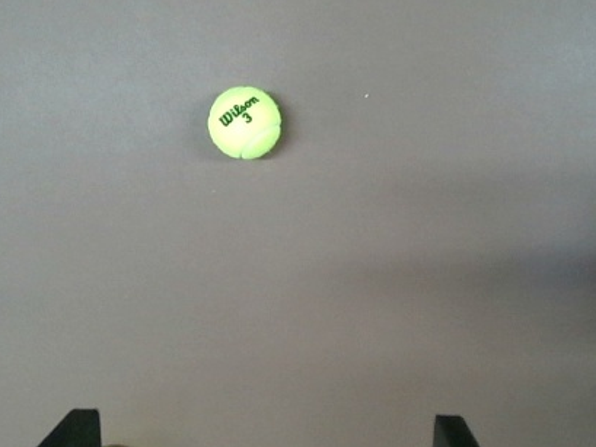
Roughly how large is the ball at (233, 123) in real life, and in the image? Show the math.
Real span ≈ 6.9 cm
Edges: (207, 123), (281, 123)
Apparent span = 281 - 207 = 74 px
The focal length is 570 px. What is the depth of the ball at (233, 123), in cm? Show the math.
Distance = focal length · real span / apparent span = 570 · 6.9 / 74 = 53.1 cm
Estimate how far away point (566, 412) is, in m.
0.63
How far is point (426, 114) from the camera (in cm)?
57.1
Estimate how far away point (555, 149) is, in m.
0.57
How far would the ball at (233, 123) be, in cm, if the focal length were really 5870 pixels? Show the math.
Distance = focal length · real span / apparent span = 5870 · 6.9 / 74 = 547.3 cm
